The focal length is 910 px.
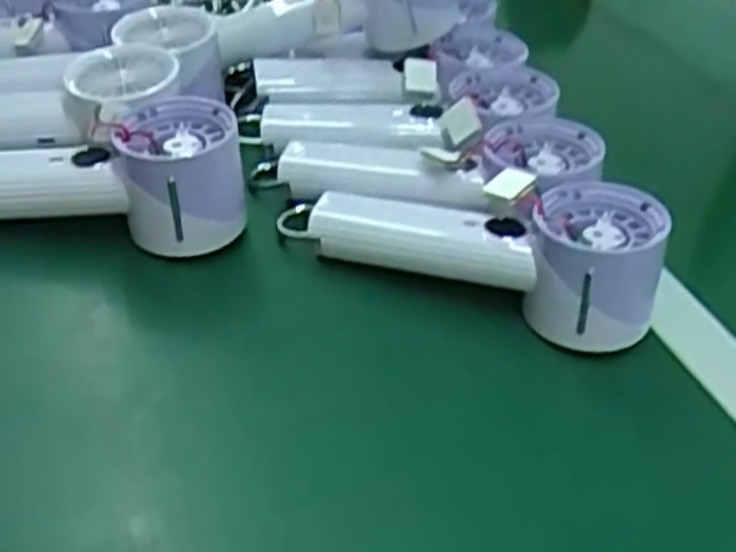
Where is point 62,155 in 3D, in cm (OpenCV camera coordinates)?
(-15.7, -6.2, 46.3)

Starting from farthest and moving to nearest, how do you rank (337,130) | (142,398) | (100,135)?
(337,130) → (100,135) → (142,398)

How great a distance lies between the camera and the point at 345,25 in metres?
0.57

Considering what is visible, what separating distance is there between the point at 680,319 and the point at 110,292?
281 mm

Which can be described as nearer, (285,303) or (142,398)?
(142,398)

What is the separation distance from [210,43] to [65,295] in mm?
179

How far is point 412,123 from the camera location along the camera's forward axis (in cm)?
54.0

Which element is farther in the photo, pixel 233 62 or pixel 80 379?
pixel 233 62

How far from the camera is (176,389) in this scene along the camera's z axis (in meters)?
0.40

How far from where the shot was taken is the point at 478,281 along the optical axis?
0.47 m

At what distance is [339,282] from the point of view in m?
0.48

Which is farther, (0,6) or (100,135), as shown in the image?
(0,6)

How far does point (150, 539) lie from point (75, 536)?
0.03m

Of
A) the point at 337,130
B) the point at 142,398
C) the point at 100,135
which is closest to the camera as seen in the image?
the point at 142,398

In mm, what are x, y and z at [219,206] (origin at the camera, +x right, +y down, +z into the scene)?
(-80, -37, 486)

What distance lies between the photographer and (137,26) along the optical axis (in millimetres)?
517

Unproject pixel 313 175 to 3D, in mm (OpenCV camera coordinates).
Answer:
(-30, -56, 505)

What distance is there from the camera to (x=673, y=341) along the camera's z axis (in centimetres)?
46.0

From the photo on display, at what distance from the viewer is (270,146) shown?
1.775ft

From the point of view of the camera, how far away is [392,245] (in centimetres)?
47.1

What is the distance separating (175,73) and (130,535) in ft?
0.81

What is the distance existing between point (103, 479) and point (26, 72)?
0.27 meters

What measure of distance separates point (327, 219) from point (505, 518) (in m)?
0.18
